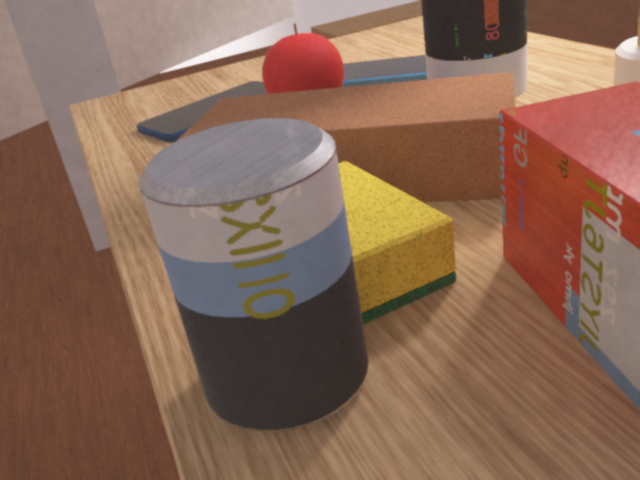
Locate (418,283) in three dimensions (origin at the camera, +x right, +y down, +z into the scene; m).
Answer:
(0.049, 0.022, 0.331)

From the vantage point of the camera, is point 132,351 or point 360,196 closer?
point 360,196

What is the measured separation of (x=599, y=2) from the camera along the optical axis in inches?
177.01

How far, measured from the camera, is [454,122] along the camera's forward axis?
0.399m

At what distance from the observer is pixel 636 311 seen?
23.7 centimetres

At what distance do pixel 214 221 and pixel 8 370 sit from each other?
182.8cm

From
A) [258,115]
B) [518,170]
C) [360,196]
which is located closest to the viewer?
[518,170]

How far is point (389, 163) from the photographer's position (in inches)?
16.59

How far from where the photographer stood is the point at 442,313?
1.061ft

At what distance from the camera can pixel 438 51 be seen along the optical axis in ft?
1.865

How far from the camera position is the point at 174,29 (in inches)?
187.59

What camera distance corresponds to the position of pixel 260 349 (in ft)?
0.807

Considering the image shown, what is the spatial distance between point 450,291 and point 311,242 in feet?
0.418

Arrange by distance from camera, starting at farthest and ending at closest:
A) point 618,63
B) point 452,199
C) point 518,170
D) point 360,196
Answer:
point 618,63
point 452,199
point 360,196
point 518,170

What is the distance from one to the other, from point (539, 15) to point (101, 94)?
3306 millimetres

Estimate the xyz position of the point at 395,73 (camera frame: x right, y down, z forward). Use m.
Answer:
(0.076, -0.168, 0.672)

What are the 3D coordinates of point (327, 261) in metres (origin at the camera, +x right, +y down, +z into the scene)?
(0.003, 0.008, 0.243)

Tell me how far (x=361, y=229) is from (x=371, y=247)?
20mm

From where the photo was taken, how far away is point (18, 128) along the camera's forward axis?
3914 mm

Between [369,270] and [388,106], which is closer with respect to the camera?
[369,270]

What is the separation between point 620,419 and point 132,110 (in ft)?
2.033

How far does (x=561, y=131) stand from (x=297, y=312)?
0.139 meters

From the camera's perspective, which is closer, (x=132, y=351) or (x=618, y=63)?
(x=618, y=63)
